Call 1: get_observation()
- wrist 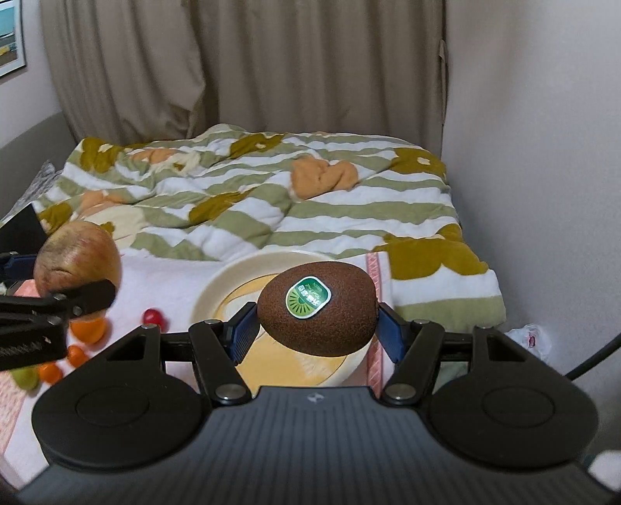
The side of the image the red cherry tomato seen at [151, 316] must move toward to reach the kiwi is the right.
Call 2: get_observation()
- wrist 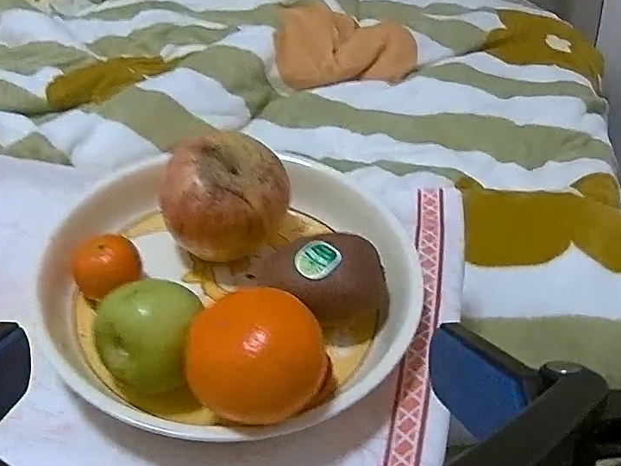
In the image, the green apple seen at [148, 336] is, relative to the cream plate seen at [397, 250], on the left.
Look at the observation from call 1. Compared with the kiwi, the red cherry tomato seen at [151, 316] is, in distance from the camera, farther.
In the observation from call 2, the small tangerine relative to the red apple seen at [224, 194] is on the left.
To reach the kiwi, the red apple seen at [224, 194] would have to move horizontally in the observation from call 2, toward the right.
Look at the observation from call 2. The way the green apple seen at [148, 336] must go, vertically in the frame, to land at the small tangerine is up.
